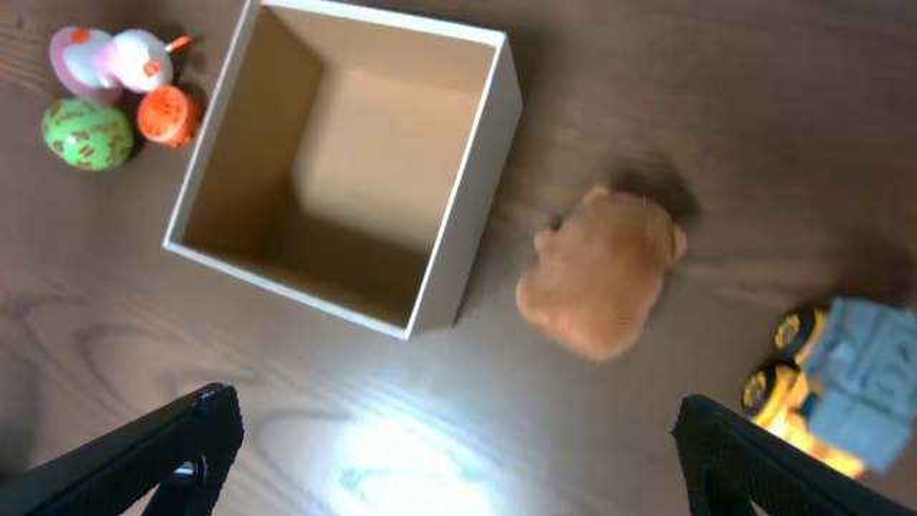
Q: How far do the fingertips need to slide left or right to match up with the brown plush toy at pixel (x=601, y=271), in cm? Return JSON. Count right as positive.
A: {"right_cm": 8.0}
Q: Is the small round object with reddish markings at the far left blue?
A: No, the round object with reddish markings is green.
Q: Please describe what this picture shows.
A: The picture shows a wooden surface viewed from above, holding an open white box, a brown plush toy, a yellow and blue toy vehicle and several small colourful objects, with two black gripper fingers at the lower edge.
Q: How far does the yellow-and-blue toy truck at pixel (x=838, y=380) sit to either side of the jaws, in cm? Return JSON. Use signs: + is right.
A: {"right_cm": 20.2}
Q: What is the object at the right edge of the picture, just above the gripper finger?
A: It is a yellow and blue toy vehicle with black wheels.
